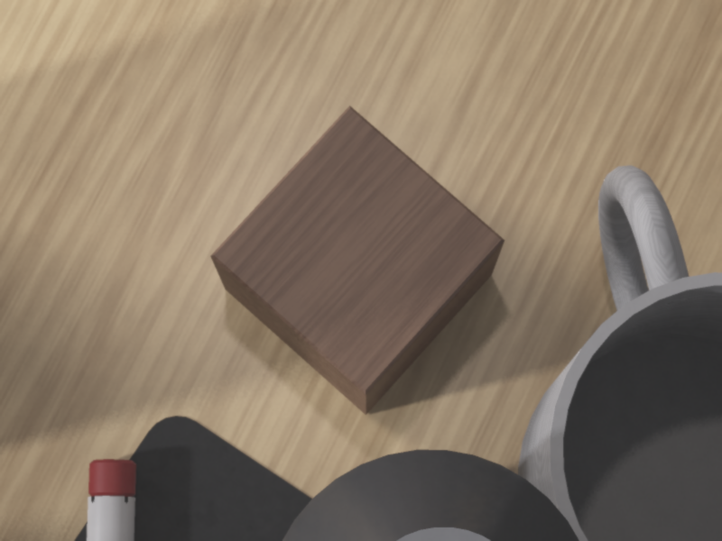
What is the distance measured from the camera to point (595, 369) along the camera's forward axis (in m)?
0.532

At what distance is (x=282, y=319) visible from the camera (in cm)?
48.6

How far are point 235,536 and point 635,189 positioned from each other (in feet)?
0.494

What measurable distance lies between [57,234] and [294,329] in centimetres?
9.4

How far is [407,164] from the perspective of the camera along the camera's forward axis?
492 millimetres

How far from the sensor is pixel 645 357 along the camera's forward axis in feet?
1.747

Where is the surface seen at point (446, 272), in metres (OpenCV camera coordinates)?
(0.022, 0.001, 0.487)

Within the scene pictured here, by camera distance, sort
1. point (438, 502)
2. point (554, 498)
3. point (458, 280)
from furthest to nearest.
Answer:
1. point (458, 280)
2. point (554, 498)
3. point (438, 502)

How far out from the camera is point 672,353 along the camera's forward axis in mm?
533

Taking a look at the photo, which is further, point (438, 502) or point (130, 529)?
point (130, 529)

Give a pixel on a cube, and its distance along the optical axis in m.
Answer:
[357,259], 0.487 m

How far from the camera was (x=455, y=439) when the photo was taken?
0.533 metres

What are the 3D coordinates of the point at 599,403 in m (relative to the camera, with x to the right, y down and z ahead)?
(0.066, 0.037, 0.530)

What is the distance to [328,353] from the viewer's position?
19.03 inches

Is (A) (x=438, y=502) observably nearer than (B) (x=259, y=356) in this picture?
Yes

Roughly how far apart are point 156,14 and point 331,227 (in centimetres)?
10.5

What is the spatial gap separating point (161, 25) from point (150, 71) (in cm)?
1.4

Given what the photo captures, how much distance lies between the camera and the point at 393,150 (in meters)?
0.492
